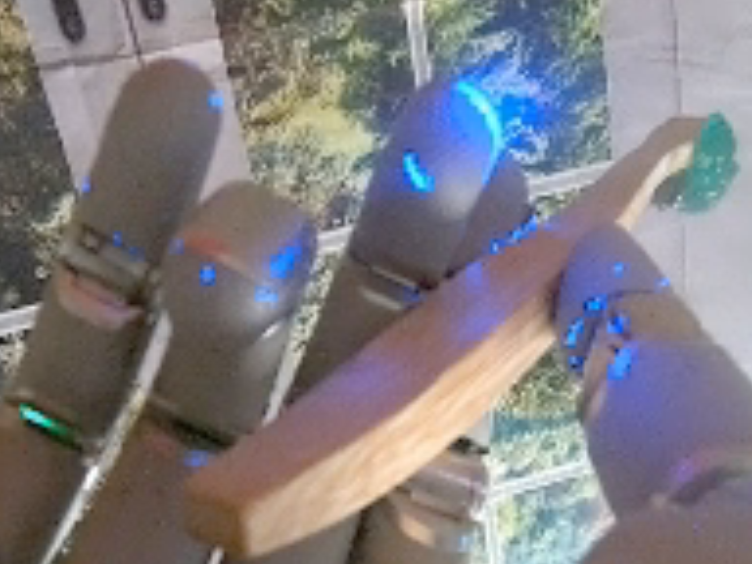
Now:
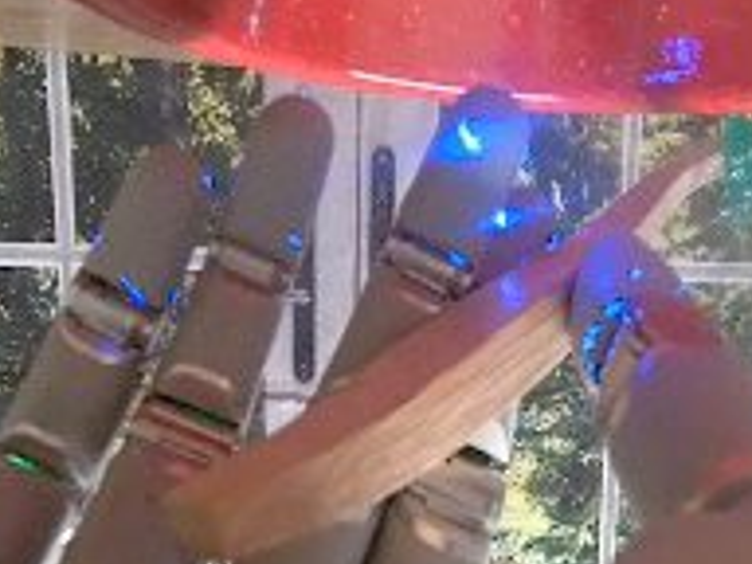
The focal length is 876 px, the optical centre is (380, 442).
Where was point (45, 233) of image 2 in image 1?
out of view
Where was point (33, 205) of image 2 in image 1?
out of view
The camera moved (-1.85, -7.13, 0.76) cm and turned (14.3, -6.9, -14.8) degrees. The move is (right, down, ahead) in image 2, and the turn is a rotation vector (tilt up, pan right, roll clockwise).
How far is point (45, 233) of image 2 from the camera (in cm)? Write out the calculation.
Match in image 1: out of view, so can't triangulate
Depth ≈ 51.2 cm
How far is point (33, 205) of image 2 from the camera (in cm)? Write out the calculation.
Match in image 1: out of view, so can't triangulate
Depth ≈ 50.9 cm
